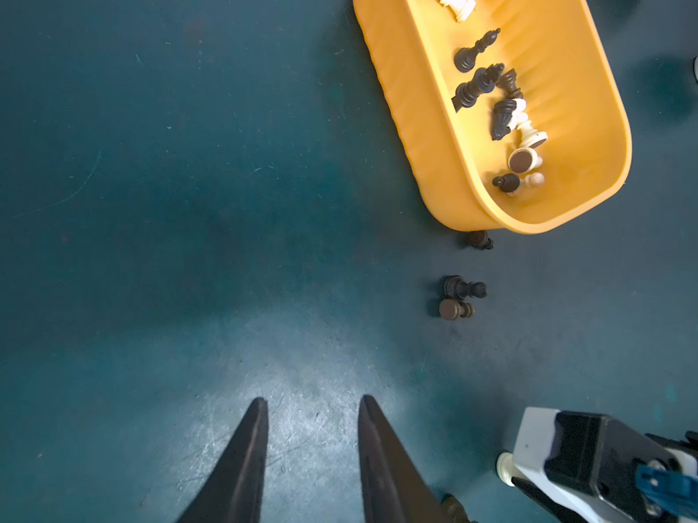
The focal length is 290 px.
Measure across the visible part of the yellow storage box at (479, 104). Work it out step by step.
True size ≈ 16.4 cm
Edge pixels: (399, 133), (606, 59)
Size in the image = √((606 - 399)² + (133 - 59)²) = 220 px
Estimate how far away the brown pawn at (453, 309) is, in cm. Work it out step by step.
True size ≈ 2.8 cm
Edge pixels: (439, 309), (473, 309)
Size in the image = 473 - 439 = 34 px
Depth = focal length · true size / size in the image = 290 · 2.8 / 34 = 23.9 cm
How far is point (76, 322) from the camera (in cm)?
16.5
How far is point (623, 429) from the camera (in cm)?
13.2
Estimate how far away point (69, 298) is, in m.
0.165
